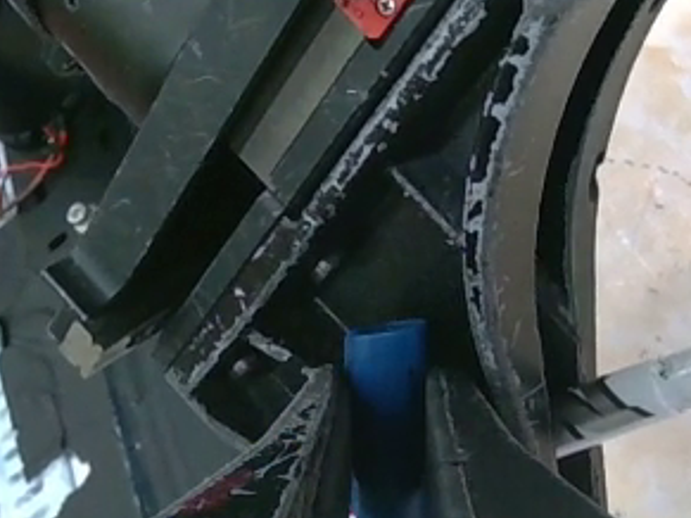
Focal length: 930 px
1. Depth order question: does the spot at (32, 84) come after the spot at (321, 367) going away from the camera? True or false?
True.
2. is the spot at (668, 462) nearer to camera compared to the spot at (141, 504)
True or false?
True.
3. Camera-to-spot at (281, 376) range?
The spot at (281, 376) lies at roughly 15.6 centimetres from the camera.
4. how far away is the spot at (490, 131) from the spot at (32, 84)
The estimated distance from the spot at (490, 131) to the spot at (32, 84) is 36.4 centimetres.
